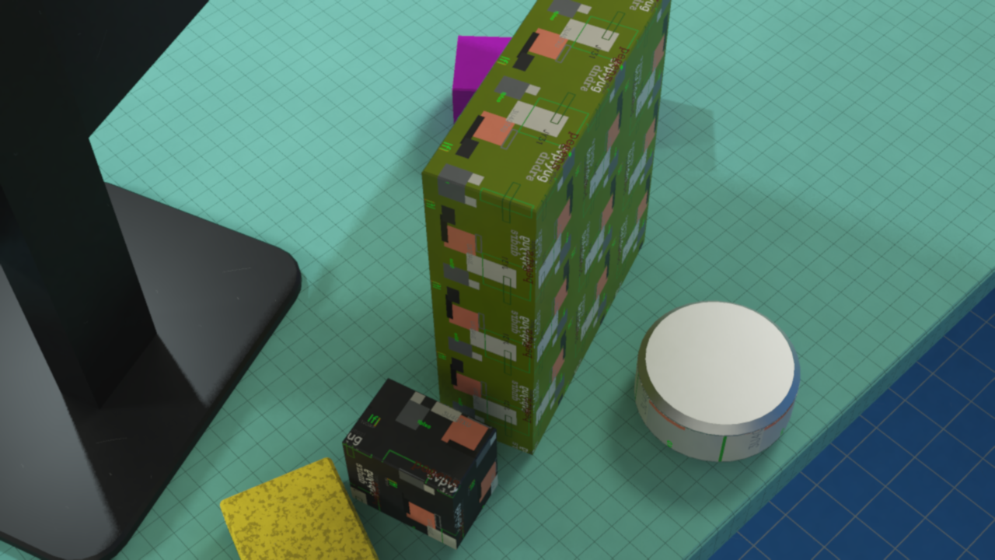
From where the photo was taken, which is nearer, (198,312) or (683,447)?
(683,447)

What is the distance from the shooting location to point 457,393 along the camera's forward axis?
2.403ft

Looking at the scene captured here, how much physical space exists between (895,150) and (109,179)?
48.4cm

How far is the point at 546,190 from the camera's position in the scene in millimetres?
596

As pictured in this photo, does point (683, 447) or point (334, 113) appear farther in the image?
point (334, 113)

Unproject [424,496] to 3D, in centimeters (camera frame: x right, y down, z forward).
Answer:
(-3.5, 10.5, 68.5)

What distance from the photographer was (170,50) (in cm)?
93.7

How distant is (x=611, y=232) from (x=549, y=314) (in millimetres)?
85

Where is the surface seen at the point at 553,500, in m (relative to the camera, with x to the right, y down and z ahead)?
(0.029, 0.114, 0.730)

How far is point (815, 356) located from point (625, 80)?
8.65 inches

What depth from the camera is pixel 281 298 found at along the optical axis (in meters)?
0.799

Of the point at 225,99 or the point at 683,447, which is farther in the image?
the point at 225,99

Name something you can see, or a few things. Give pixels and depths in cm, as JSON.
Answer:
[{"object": "box", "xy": [542, 207], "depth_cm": 59.4}]

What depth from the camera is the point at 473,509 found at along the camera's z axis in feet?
2.332

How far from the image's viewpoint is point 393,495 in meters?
0.704

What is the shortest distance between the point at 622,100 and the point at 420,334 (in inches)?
7.98

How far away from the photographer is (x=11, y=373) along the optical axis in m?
0.770

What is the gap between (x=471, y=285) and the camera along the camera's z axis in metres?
0.651
